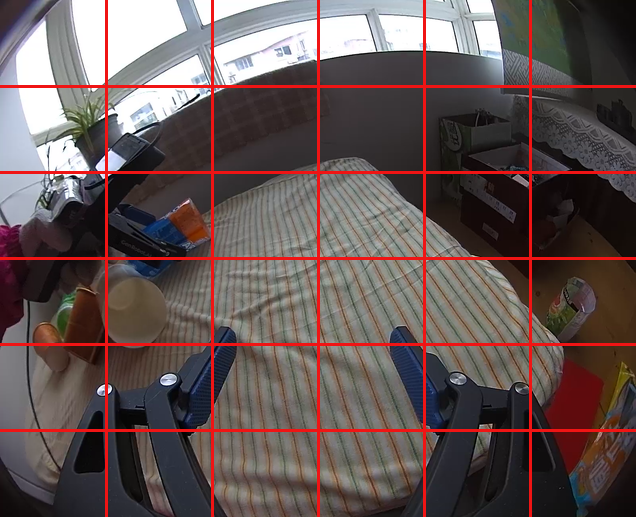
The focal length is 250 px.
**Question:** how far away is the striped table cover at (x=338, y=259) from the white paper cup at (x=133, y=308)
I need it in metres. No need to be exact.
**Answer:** Around 0.20 m

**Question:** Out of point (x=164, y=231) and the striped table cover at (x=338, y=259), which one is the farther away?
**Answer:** Point (x=164, y=231)

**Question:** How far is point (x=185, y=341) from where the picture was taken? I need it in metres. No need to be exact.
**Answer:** Around 0.19 m

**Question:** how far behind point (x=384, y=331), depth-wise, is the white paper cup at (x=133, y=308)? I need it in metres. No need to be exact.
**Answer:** Around 0.03 m

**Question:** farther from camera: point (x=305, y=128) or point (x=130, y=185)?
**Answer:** Point (x=305, y=128)

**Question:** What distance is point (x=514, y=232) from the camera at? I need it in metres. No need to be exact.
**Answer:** Around 0.36 m

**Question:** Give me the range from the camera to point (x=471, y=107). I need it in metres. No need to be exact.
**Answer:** Around 0.47 m

